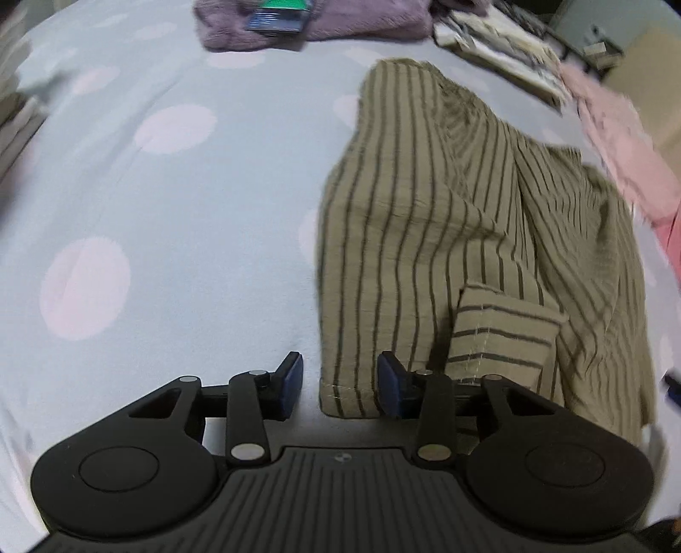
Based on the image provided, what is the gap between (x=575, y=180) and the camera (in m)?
0.282

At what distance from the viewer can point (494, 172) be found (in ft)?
0.848

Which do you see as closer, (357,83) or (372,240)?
(372,240)

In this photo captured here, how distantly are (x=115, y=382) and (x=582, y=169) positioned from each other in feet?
1.755

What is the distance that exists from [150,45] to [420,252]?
42.8cm

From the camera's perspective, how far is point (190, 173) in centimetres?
20.6

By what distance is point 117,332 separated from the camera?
0.152 meters

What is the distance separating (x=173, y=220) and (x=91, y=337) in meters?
0.096

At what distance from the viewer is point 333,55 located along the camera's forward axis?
332 millimetres

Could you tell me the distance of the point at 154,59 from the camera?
256 mm

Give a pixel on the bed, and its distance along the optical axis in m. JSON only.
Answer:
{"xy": [170, 204], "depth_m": 0.193}

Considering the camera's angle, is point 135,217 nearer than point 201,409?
No

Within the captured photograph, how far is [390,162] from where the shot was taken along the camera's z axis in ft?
0.647

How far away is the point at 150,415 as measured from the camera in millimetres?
71

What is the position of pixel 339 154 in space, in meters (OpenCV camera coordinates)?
(-0.004, -0.103, 0.249)

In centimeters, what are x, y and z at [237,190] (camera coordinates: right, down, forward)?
(-7.7, -6.2, 21.1)

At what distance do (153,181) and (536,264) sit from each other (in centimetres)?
31.3

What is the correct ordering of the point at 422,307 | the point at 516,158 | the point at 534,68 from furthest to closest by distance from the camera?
1. the point at 534,68
2. the point at 516,158
3. the point at 422,307
